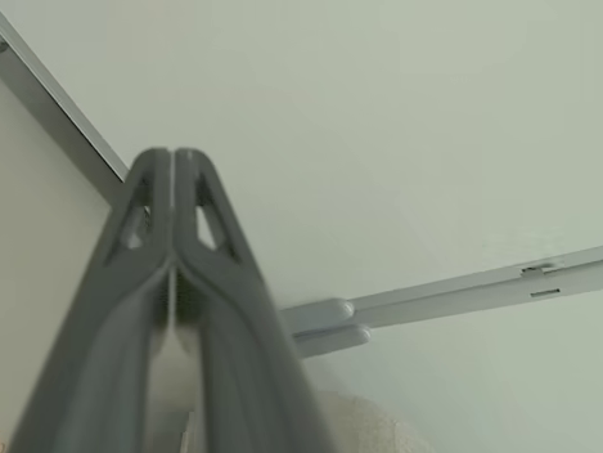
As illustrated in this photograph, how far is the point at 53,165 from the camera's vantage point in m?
0.754

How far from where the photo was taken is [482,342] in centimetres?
101.9

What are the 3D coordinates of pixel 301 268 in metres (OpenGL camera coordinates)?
(-0.001, -0.055, -0.908)

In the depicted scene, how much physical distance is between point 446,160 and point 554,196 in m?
0.137

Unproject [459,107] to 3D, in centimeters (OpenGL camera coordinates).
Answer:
(16.5, 12.9, -70.7)

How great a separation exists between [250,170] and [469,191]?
256 mm

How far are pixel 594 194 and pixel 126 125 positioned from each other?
0.542 m

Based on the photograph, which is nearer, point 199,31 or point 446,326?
point 199,31

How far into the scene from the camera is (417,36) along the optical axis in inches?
25.27

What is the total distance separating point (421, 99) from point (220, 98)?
21.3 centimetres

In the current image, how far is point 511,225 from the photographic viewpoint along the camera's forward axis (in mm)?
841

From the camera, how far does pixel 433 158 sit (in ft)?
2.492

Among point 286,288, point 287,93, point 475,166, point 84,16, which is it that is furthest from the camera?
point 286,288

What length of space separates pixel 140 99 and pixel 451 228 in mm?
417

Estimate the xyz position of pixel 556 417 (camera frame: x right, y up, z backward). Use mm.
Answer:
(395, -297, -1156)

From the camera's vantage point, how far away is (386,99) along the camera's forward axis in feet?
2.289

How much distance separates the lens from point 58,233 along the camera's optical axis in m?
0.737

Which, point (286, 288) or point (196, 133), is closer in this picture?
point (196, 133)

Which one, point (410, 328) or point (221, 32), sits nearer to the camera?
point (221, 32)

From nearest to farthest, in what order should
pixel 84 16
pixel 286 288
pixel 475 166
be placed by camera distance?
pixel 84 16 → pixel 475 166 → pixel 286 288

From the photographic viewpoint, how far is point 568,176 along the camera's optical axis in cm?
77.9

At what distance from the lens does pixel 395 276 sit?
0.918 m

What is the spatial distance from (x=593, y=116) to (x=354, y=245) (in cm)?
31.1
